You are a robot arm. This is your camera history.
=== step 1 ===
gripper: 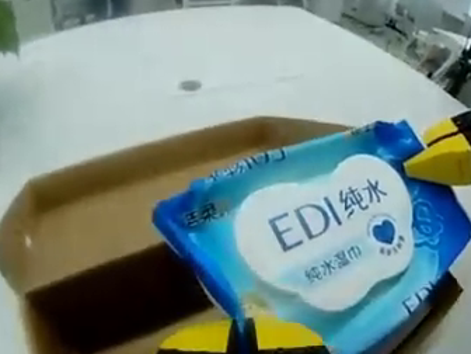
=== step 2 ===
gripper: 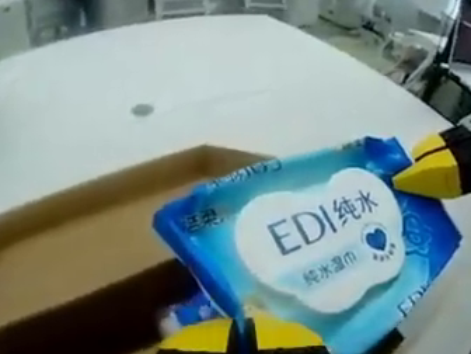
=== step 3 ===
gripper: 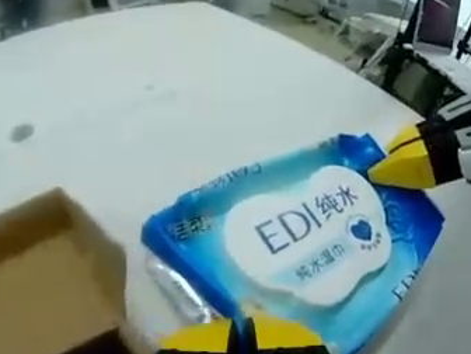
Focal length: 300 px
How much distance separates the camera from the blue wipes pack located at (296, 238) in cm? 15.0
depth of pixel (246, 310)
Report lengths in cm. 12.2
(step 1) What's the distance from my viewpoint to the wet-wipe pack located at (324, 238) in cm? 13.8
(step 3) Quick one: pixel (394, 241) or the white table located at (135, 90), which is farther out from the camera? white table located at (135, 90)
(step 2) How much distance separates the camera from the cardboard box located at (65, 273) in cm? 20.9
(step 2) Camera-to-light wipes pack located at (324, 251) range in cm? 13.9
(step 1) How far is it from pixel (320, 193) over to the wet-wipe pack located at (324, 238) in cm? 2.4
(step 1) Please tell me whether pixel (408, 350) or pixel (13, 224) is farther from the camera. pixel (13, 224)
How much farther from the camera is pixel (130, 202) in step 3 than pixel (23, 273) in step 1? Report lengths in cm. 12.4
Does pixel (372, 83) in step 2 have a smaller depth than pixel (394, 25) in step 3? yes
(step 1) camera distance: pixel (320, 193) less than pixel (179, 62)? yes
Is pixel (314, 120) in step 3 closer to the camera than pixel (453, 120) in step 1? no
